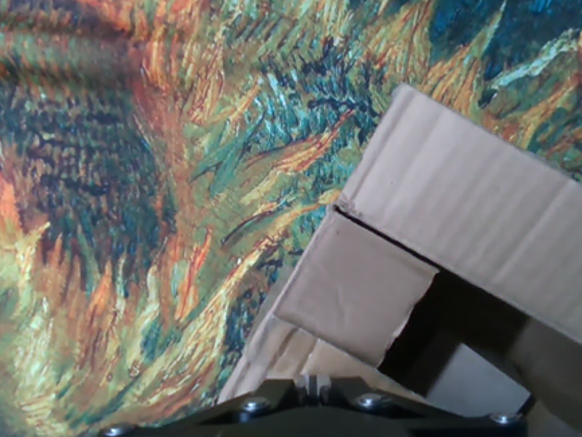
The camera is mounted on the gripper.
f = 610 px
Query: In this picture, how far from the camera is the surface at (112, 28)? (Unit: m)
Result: 0.393
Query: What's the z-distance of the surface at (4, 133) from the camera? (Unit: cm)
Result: 41.3
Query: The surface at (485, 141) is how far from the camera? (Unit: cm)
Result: 21.7
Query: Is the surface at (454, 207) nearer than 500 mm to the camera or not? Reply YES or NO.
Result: YES
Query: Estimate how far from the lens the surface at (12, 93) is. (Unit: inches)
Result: 16.1
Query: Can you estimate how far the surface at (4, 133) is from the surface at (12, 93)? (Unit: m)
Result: 0.027
